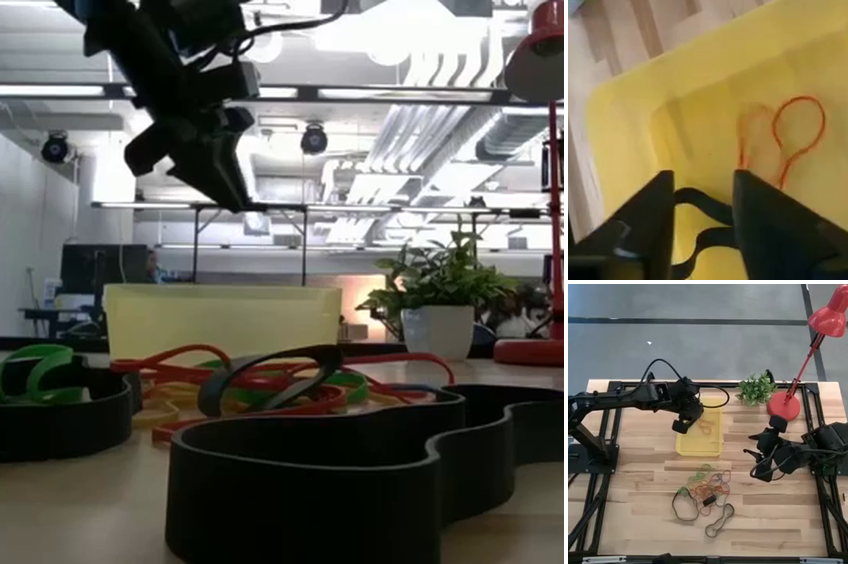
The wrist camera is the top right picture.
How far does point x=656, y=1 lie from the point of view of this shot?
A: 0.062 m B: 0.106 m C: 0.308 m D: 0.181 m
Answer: C
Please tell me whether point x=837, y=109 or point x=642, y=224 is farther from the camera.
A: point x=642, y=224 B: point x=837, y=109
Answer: B
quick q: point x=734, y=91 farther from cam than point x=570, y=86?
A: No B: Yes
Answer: A
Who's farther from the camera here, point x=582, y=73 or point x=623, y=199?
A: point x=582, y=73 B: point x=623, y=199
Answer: A
